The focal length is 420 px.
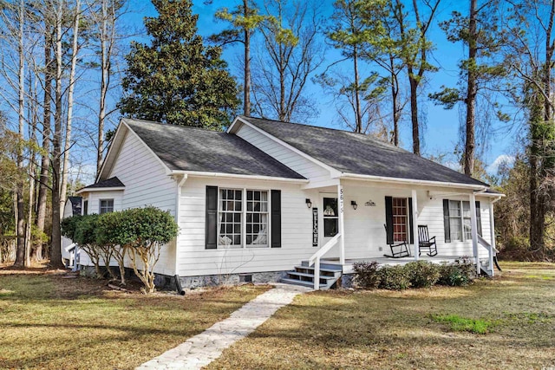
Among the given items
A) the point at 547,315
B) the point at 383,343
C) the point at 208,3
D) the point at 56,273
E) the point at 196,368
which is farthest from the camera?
the point at 208,3

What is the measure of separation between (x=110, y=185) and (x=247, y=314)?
707 centimetres

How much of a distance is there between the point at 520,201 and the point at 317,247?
13.8 m

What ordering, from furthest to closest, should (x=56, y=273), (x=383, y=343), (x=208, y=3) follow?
(x=208, y=3), (x=56, y=273), (x=383, y=343)

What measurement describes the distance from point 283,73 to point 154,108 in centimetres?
891

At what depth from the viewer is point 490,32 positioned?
19.1 metres

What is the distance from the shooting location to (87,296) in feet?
28.6

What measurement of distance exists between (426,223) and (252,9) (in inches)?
631

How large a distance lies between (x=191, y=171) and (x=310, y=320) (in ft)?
13.9

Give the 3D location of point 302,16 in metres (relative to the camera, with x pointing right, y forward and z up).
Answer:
(1.51, 25.55, 10.25)

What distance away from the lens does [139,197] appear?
37.4 ft

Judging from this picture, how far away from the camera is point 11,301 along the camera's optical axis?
26.7 ft

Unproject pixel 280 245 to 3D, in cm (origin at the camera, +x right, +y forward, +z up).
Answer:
(8, 1060, -153)

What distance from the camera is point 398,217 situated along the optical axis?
42.6 feet

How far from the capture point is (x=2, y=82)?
605 inches

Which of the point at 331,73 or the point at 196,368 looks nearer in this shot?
the point at 196,368

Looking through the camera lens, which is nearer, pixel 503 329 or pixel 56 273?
pixel 503 329

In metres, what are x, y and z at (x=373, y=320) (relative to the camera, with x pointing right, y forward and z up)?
(1.52, 6.64, -2.14)

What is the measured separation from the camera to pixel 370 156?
12.9 meters

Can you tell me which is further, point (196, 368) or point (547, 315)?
point (547, 315)

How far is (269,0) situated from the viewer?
967 inches

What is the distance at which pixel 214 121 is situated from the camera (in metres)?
21.3

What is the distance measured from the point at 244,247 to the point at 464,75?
14803mm
